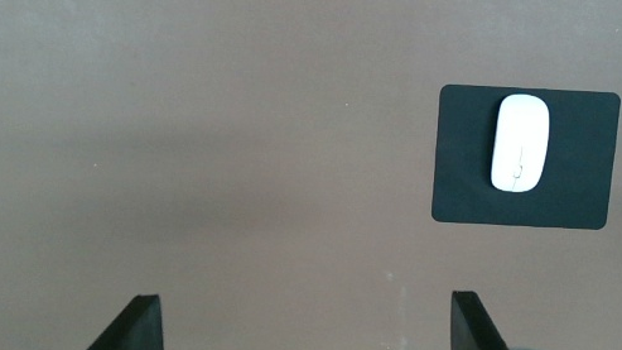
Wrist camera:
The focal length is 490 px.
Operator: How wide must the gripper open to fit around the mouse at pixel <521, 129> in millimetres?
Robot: 60
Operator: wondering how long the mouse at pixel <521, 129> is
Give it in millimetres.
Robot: 111
